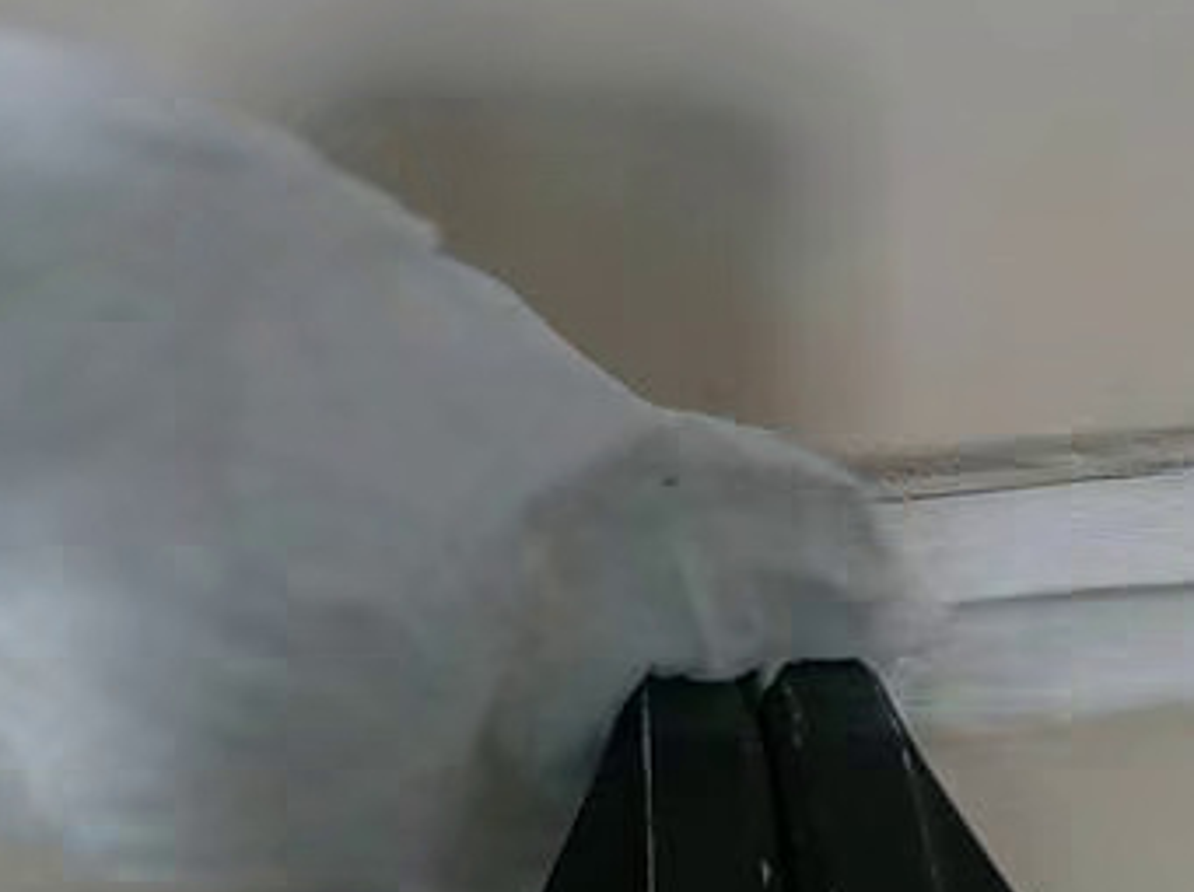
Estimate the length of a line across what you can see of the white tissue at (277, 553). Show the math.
True size ≈ 4.5 cm
Endpoints: (95, 854), (452, 265)
Apparent size = √((452 - 95)² + (854 - 265)²) = 689 px
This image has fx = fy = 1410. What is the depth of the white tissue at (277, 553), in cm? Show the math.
Distance = focal length · true size / apparent size = 1410 · 4.5 / 689 = 9.2 cm
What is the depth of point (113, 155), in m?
0.09
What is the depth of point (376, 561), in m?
0.09
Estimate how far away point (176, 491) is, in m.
0.09
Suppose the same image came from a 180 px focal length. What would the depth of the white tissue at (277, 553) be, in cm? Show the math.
Distance = focal length · true size / apparent size = 180 · 4.5 / 689 = 1.2 cm
